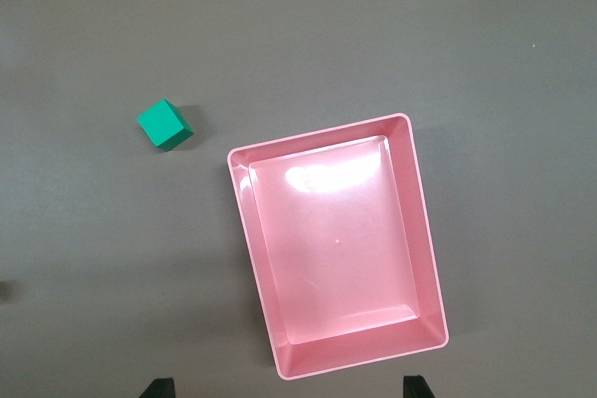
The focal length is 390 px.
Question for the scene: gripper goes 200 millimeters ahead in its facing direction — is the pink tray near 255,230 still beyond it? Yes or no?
yes

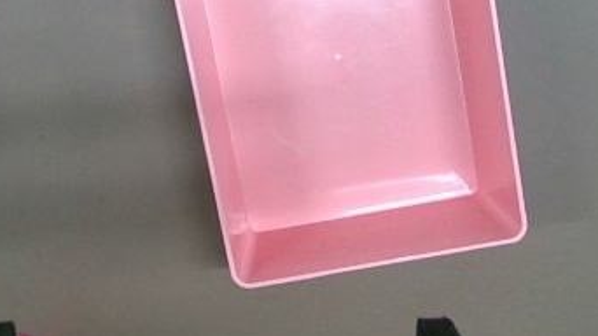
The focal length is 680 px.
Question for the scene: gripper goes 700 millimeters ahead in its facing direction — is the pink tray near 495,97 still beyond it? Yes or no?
no

